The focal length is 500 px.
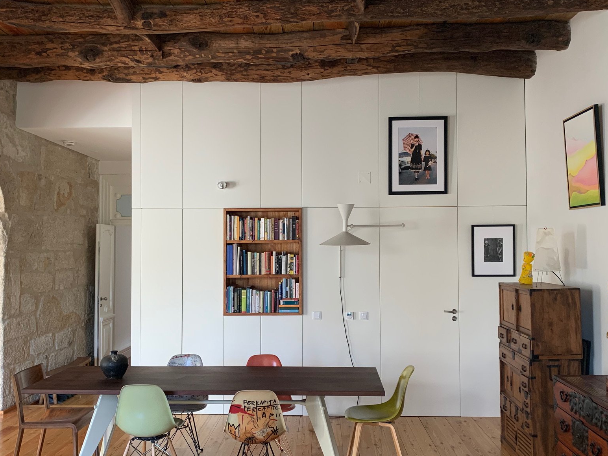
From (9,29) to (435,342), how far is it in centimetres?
498

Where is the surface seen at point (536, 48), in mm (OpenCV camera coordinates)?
(1993, -1536, 4299)

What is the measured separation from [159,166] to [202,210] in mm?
658

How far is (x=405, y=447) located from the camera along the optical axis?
168 inches

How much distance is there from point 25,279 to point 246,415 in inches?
149

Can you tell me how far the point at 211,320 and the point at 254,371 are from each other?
4.10 feet

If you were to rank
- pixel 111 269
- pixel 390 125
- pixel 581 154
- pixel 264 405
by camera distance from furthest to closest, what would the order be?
pixel 111 269
pixel 390 125
pixel 581 154
pixel 264 405

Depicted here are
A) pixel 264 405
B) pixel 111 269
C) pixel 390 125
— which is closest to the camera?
pixel 264 405

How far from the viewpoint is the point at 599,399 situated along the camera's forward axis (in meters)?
2.76

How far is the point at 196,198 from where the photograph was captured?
5.26 meters

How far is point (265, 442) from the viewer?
3.33 m

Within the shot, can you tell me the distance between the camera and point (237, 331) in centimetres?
516

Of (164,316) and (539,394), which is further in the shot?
(164,316)

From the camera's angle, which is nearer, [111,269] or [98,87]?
[98,87]

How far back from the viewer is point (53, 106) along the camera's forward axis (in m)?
5.61

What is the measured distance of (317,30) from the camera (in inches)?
177

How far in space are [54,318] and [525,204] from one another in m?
5.67

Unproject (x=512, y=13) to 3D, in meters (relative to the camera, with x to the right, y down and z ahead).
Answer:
(1.59, -1.63, 3.84)

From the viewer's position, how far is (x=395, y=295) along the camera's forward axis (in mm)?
5100

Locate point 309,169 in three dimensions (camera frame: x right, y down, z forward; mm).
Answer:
(58, -600, 5205)

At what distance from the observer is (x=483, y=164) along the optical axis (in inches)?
201

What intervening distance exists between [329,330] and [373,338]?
1.51 ft

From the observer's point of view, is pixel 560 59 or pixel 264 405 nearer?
pixel 264 405
